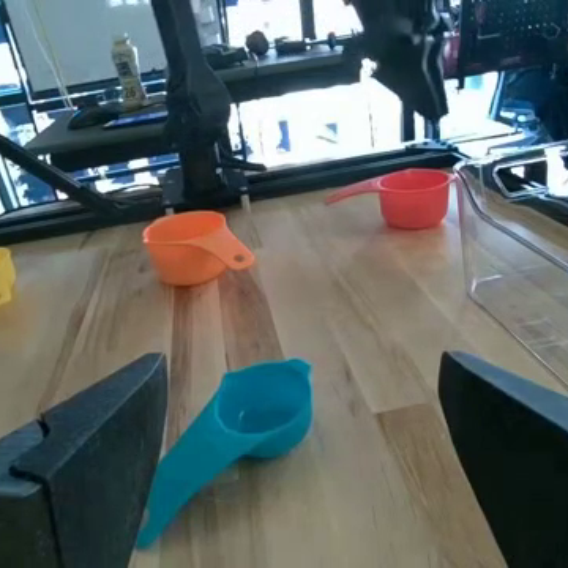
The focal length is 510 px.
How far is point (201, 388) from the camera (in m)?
0.372
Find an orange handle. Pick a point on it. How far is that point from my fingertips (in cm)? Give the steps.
Where the fingertips would meet: pixel (309, 372), depth ~ 10.9 cm
Orange handle: pixel (216, 243), depth ~ 49.1 cm
Ahead = object depth - fingertip depth = 49.1 - 10.9 = 38.2 cm
Right of the fingertips ~ -5.2 cm
Down from the fingertips ~ -5.8 cm
Distance = sqrt(ahead**2 + right**2 + down**2) = sqrt(38.2**2 + (-5.2)**2 + (-5.8)**2) = 39.0 cm
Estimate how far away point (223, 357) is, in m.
0.404
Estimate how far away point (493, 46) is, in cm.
233.5
